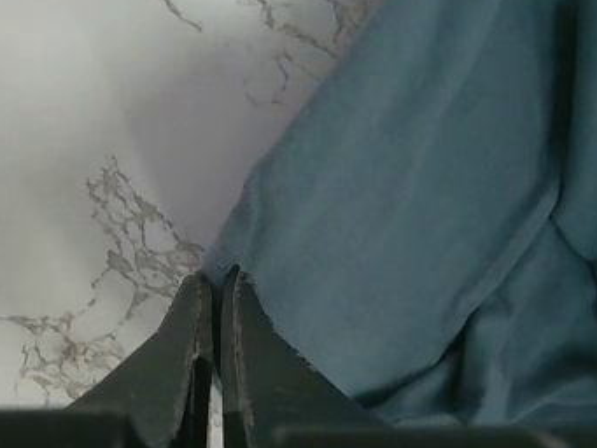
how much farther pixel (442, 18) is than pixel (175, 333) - 0.103 m
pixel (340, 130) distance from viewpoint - 0.197 m
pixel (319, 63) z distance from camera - 0.216 m
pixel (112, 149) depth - 0.193 m
